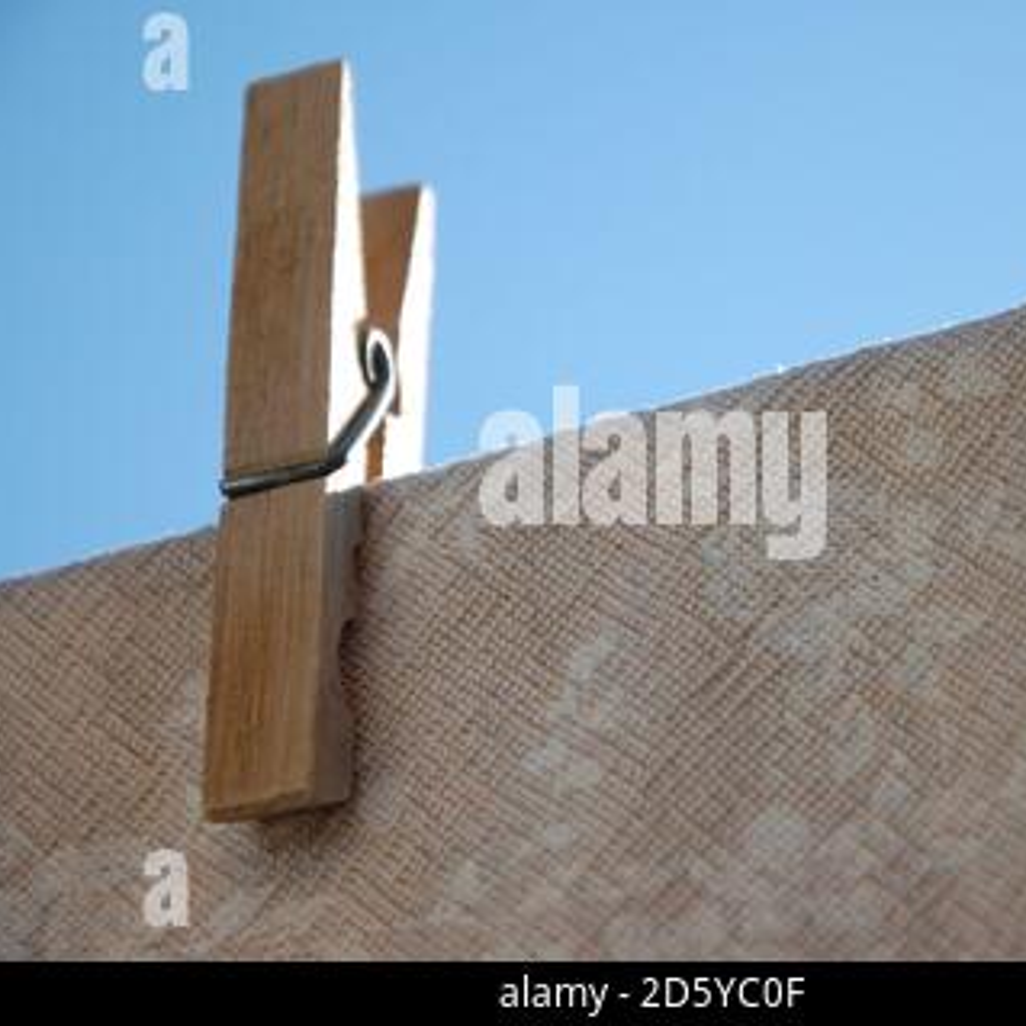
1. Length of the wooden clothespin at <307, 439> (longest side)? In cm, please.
7.1 centimetres
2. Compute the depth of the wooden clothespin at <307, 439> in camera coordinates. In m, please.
0.277 metres
